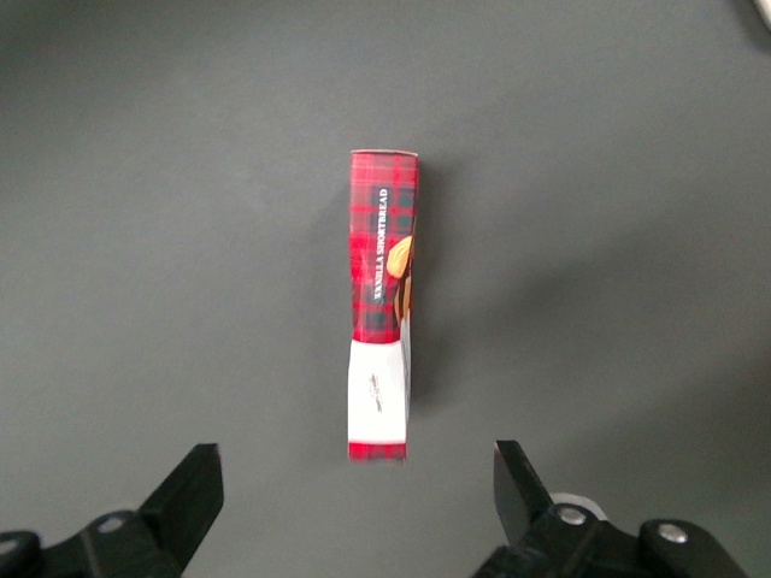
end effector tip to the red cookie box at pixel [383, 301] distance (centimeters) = 13.5
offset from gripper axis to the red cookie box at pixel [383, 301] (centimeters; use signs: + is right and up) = 1.0, 2.7
